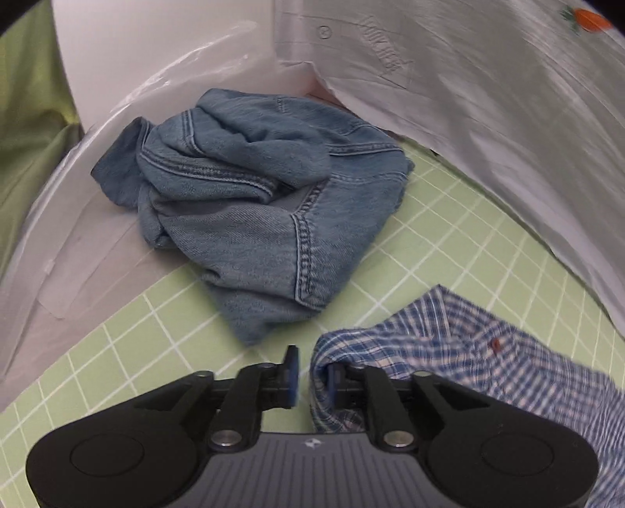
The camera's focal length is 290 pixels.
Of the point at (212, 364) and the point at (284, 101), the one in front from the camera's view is the point at (212, 364).
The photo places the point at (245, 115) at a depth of 23.6 centimetres.
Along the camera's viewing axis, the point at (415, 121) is 37.1 centimetres out.
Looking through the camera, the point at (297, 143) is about 21.1 centimetres away.
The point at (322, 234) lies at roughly 19.7 centimetres from the camera.
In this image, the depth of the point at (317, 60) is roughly 41.8 centimetres.
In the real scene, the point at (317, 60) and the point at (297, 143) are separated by 36.1 centimetres, point to point.
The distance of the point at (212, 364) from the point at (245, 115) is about 21.9 centimetres.
